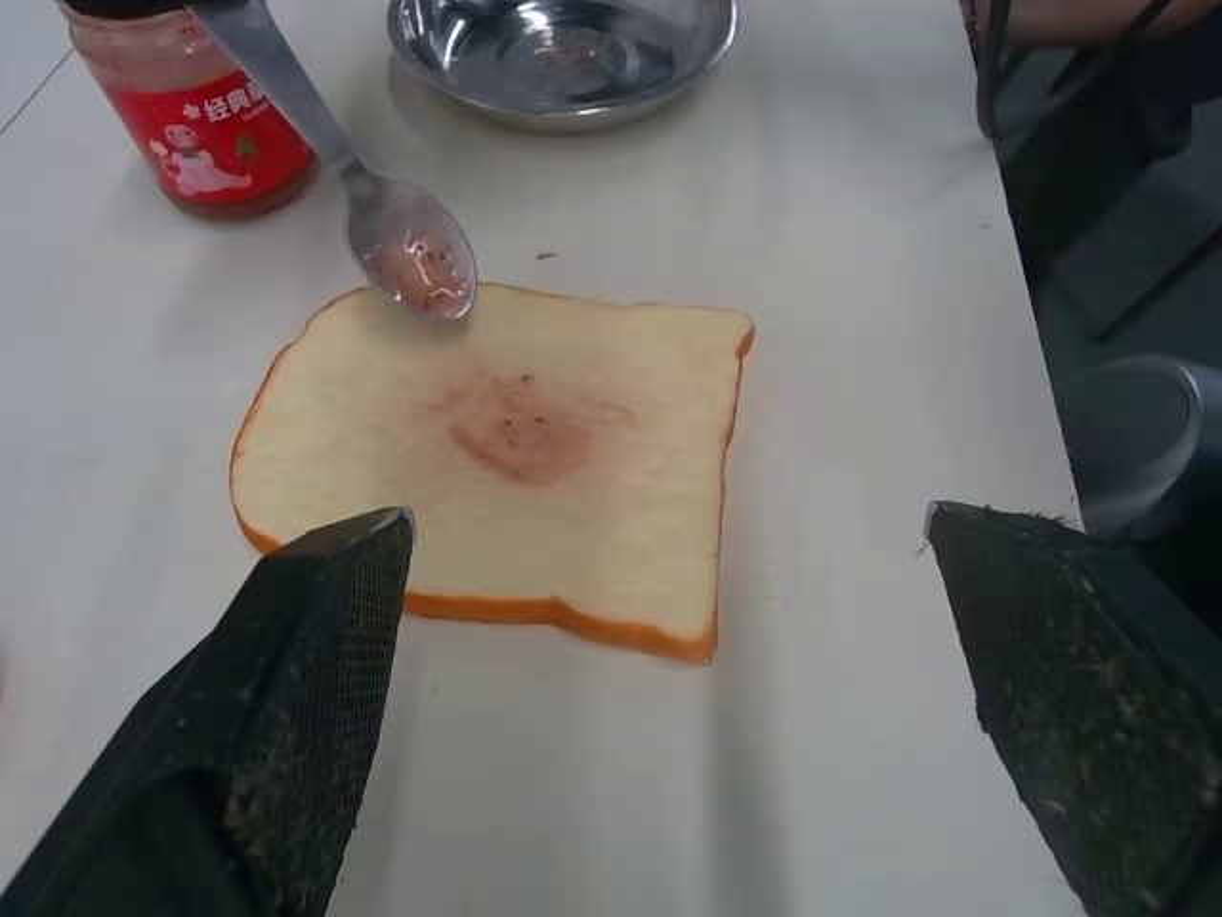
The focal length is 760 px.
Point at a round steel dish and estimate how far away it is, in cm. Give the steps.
Position in the image: (537, 65)
Edge pixels: (407, 65), (713, 65)
Size in pixels = 713 - 407 = 306 px
Physical size ≈ 11.8 cm
Distance = focal length * physical size / size in pixels = 760 * 11.8 / 306 = 29.3 cm
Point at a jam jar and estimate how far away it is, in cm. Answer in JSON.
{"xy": [226, 157], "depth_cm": 24.5}
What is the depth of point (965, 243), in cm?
26.5
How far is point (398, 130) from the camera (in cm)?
29.5
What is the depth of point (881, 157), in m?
0.29
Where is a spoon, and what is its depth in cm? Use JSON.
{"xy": [409, 247], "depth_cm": 20.5}
